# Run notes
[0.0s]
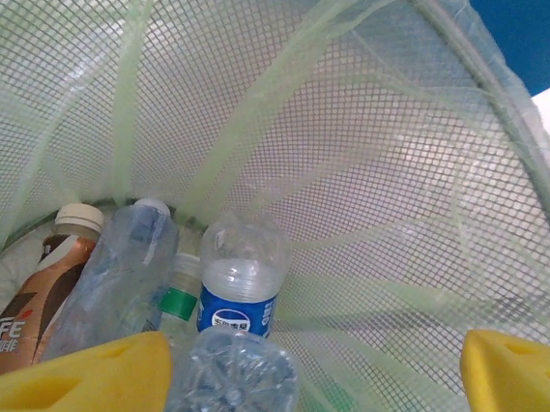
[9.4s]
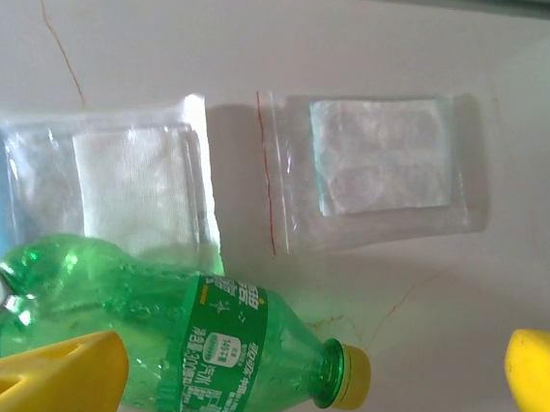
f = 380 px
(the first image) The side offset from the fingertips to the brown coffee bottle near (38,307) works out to seventeen centimetres left.
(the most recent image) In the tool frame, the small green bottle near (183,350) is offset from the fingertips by five centimetres left, four centimetres down and three centimetres forward.
